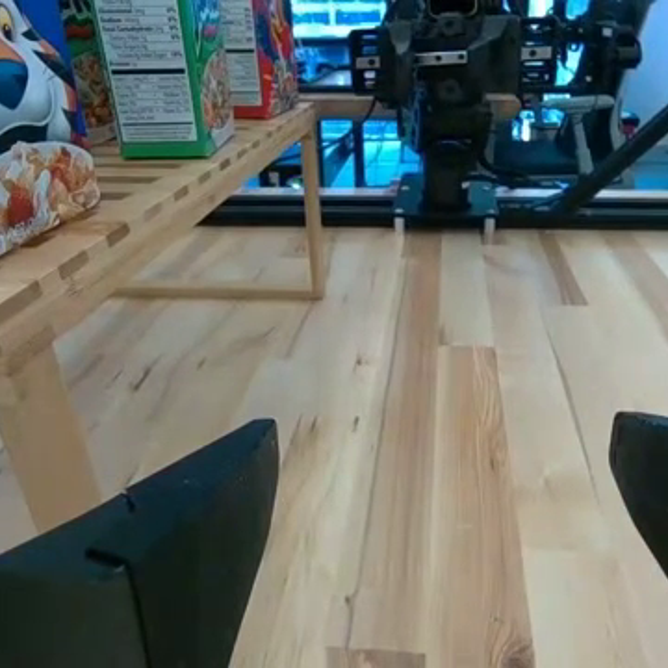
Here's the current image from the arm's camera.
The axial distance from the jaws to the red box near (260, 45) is 33.0 cm.
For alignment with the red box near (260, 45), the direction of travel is left.
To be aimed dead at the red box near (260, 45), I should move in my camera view up.
